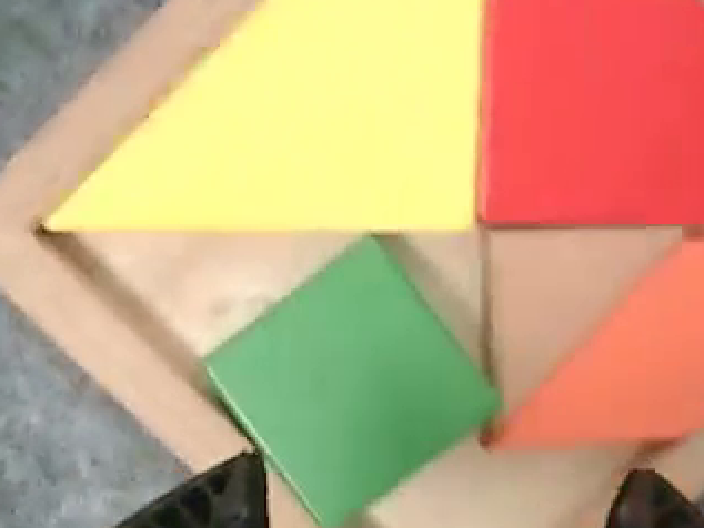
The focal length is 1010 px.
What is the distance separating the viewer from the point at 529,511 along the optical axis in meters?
0.177

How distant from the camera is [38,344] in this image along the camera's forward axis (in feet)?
0.565

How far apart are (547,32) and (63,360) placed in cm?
9.7

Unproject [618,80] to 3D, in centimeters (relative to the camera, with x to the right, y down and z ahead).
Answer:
(4.2, -2.9, 16.4)

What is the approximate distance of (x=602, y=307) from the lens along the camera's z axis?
0.170m

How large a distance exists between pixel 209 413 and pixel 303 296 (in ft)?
0.083

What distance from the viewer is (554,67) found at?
0.534 ft

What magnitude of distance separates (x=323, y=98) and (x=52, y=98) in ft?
0.150

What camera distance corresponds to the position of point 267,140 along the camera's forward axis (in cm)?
16.1

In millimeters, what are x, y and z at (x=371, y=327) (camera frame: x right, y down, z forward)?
(3, 10, 165)

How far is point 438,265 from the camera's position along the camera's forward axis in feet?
0.560

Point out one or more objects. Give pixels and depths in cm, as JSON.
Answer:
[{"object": "yellow triangle", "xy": [327, 109], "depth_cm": 16.1}, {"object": "green square", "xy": [349, 382], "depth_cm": 16.6}, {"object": "tray", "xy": [12, 251], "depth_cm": 16.1}]

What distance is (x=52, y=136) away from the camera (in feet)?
0.522

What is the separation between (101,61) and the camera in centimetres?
16.8

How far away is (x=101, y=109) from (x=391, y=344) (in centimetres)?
6.0
